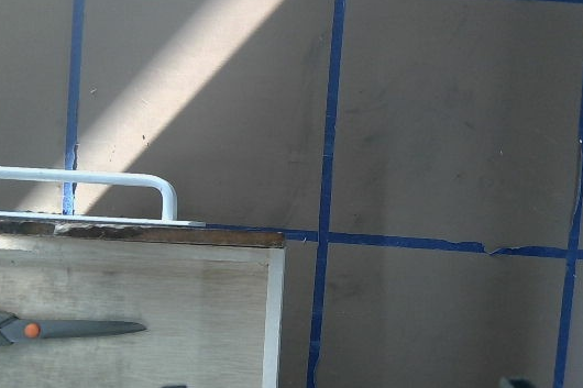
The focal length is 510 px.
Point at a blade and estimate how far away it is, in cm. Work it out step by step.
Location: (20, 331)
Opposite edges: (1, 331), (135, 322)
Size in pixels = √((135 - 1)² + (331 - 322)²) = 134 px
True size ≈ 9.4 cm
Distance = focal length · true size / size in pixels = 510 · 9.4 / 134 = 35.8 cm
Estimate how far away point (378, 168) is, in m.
0.480
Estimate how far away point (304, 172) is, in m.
0.480
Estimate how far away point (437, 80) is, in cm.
47.6
